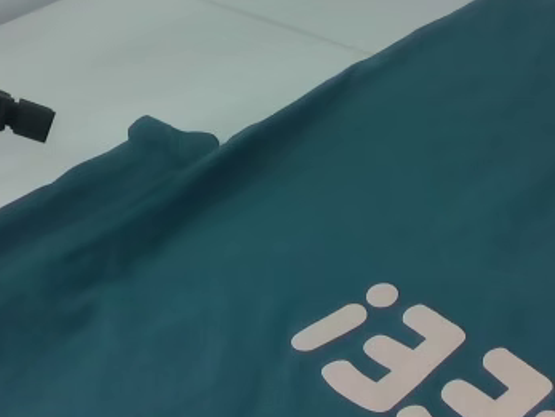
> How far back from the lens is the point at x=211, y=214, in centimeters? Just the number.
51.1
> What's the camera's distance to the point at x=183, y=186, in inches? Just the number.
20.9
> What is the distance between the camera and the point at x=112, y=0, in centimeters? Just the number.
84.2
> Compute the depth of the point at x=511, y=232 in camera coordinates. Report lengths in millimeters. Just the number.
449
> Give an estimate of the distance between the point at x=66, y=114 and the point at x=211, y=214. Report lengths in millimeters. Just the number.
201
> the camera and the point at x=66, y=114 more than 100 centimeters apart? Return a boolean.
false
